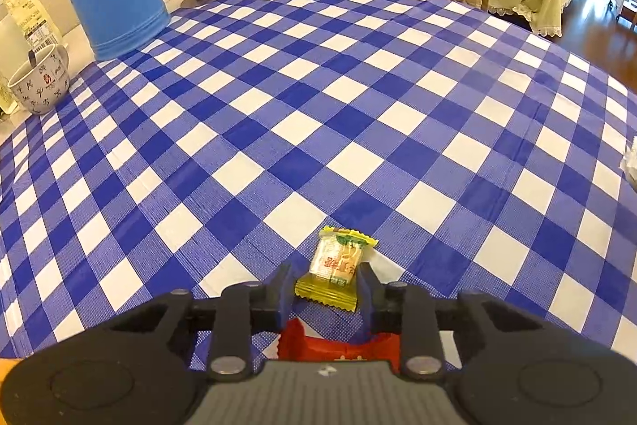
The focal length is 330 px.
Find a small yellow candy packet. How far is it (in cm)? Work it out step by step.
Pixel: (329, 281)
Endpoints: (323, 303), (348, 229)
Apparent size = sqrt((348 - 323)^2 + (303 - 229)^2) = 78 px
Real size ≈ 3.8 cm
Depth = focal length * real size / apparent size = 330 * 3.8 / 78 = 16.1 cm
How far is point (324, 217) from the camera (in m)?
0.19
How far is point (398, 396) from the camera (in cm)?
5.0
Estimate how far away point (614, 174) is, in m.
0.19
